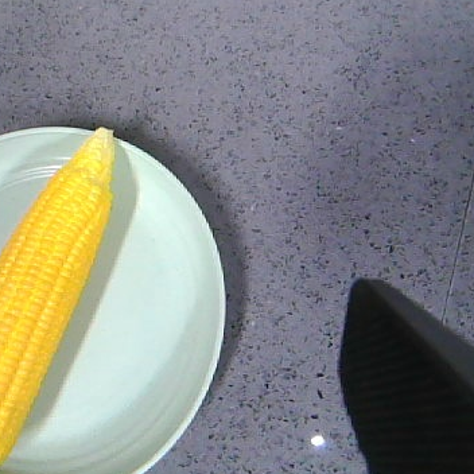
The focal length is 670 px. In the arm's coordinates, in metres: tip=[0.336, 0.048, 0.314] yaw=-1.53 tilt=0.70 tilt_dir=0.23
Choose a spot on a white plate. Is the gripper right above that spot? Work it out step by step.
White plate: at (125, 383)
Spot straight below the gripper: (212, 362)
Error right in the image ~ -0.045 m
Error up in the image ~ -0.010 m
Image right, in the arm's axes = (cos(yaw), sin(yaw)) = (cos(-1.53), sin(-1.53)) = (0.041, -0.999)
Image up, in the arm's axes = (-sin(yaw), cos(yaw)) = (0.999, 0.041)
Move = error right * image right + error up * image up = -0.045 * (0.041, -0.999) + (-0.010) * (0.999, 0.041) = (-0.012, 0.045) m
Goal = tip + move = (0.336, 0.048) + (-0.012, 0.045) = (0.324, 0.093) m
Distance to move = sqrt((-0.012)**2 + 0.045**2) = 0.047 m
Lined up (within 0.02 m)? 0.047 >= 0.02, so no
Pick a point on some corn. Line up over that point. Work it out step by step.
Corn: at (12, 329)
Spot straight below the gripper: (212, 362)
Error right in the image ~ -0.093 m
Error up in the image ~ 0.014 m
Image right, in the arm's axes = (cos(yaw), sin(yaw)) = (cos(-1.53), sin(-1.53)) = (0.041, -0.999)
Image up, in the arm's axes = (-sin(yaw), cos(yaw)) = (0.999, 0.041)
Move = error right * image right + error up * image up = -0.093 * (0.041, -0.999) + 0.014 * (0.999, 0.041) = (0.010, 0.093) m
Goal = tip + move = (0.336, 0.048) + (0.010, 0.093) = (0.346, 0.141) m
Distance to move = sqrt(0.010**2 + 0.093**2) = 0.094 m
Lined up before the move (within 0.02 m)? 0.094 >= 0.02, so no
